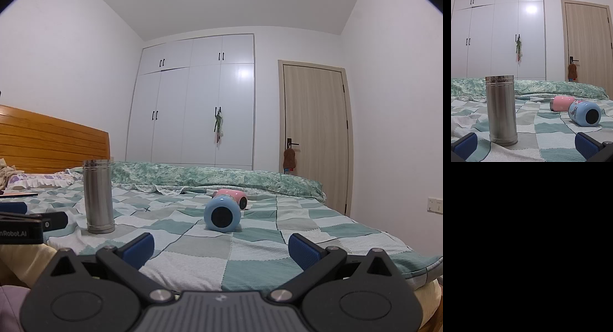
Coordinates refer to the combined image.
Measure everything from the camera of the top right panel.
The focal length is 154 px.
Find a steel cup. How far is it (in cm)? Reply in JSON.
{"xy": [501, 114], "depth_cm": 30.1}
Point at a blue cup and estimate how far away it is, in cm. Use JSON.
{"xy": [584, 113], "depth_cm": 42.1}
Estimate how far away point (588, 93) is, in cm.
114.1
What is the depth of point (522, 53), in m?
2.324
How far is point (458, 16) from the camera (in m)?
2.358
